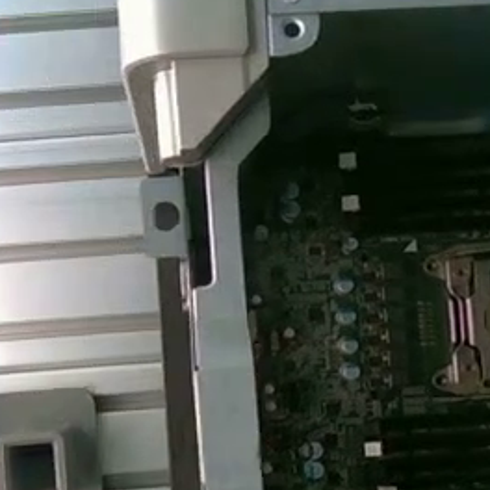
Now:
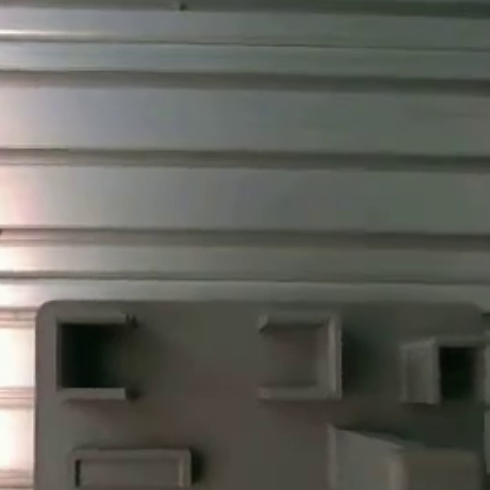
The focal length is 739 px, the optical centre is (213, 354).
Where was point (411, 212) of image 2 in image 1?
[19, 303]
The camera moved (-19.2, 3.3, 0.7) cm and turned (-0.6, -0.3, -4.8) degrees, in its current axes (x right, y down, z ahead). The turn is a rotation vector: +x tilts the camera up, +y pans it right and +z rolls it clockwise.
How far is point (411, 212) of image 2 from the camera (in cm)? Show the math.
Match in image 1: (19, 303)
Lens distortion: small
Corrected for the turn = (19, 303) rotated by (0.6, 0.3, 4.8) degrees = (28, 279)
Parallax in x = 28 − 411 = -383 px
Pixels from centre = 28 − 213 = -185 px
Depth = (focal length × move right − pixels from centre × move ahead) / parallax = (739 × (-19.2) − (-185) × 0.7) / (-383) = (-14188.8 − (-129.5)) / (-383) = -14059.3 / (-383) = 36.7 cm
